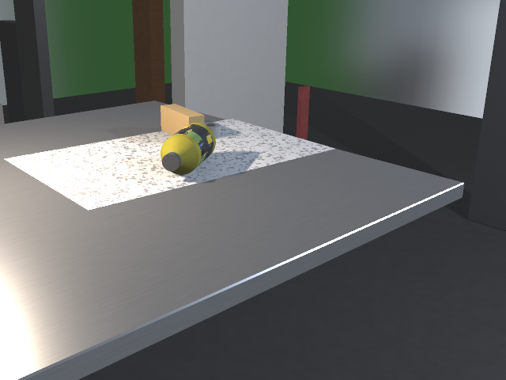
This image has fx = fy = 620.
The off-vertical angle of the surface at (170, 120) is 0°.
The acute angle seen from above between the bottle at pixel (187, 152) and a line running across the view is 76°.
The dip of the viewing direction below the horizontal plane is 20°.
